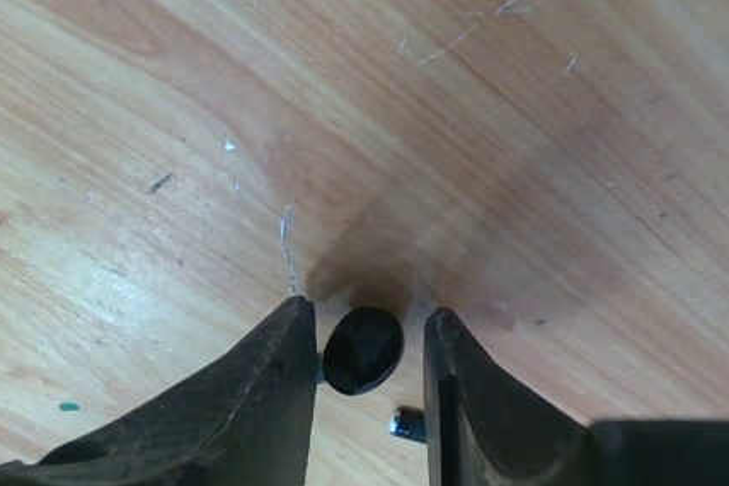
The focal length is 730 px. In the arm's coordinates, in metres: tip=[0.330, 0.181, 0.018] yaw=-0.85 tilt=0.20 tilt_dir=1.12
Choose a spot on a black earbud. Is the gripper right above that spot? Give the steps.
Black earbud: at (361, 352)
Going straight down, the gripper lands at: (367, 314)
Error right in the image ≈ 0.000 m
Error up in the image ≈ -0.005 m
Image right, in the arm's axes = (cos(yaw), sin(yaw)) = (cos(-0.85), sin(-0.85)) = (0.660, -0.751)
Image up, in the arm's axes = (-sin(yaw), cos(yaw)) = (0.751, 0.660)
Move = error right × image right + error up × image up = 0.000 × (0.660, -0.751) + (-0.005) × (0.751, 0.660) = (-0.004, -0.003) m
New position = tip + move = (0.330, 0.181) + (-0.004, -0.003) = (0.326, 0.178) m
Length of the move = √((-0.004)² + (-0.003)²) = 0.005 m
Lined up (within 0.02 m)? 0.005 < 0.02, so yes
